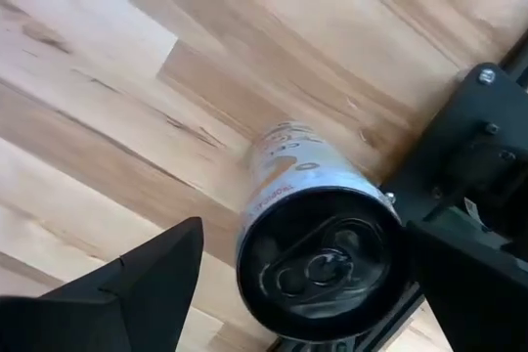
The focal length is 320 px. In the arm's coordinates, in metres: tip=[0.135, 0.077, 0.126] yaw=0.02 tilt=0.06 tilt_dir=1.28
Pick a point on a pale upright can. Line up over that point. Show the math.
Pale upright can: pixel (321, 255)
Going straight down, the gripper lands at: (312, 229)
Offset right in the image ≈ 0.002 m
Offset up in the image ≈ -0.005 m
Image right, in the arm's axes = (cos(yaw), sin(yaw)) = (cos(0.02), sin(0.02)) = (1.000, 0.020)
Image up, in the arm's axes = (-sin(yaw), cos(yaw)) = (-0.020, 1.000)
Move = offset right · image right + offset up · image up = 0.002 · (1.000, 0.020) + (-0.005) · (-0.020, 1.000) = (0.002, -0.005) m
Goal = tip + move = (0.135, 0.077) + (0.002, -0.005) = (0.137, 0.072) m
Distance to move = √(0.002² + (-0.005)²) = 0.005 m
Lined up before moving (within 0.02 m)? 0.005 < 0.02, so yes
